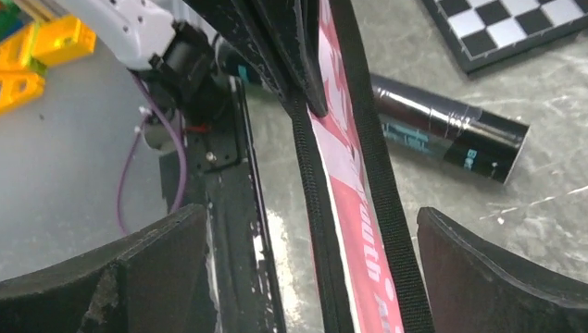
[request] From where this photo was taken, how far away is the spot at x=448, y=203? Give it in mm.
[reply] Approximately 437mm.
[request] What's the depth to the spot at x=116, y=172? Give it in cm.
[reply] Approximately 58.6cm.
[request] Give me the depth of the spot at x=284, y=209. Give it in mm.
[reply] Approximately 493mm.
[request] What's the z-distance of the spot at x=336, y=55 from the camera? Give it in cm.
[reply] Approximately 23.8cm.
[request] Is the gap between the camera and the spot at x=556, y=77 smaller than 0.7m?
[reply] Yes.
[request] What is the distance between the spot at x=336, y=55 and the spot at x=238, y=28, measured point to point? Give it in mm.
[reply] Approximately 95mm.
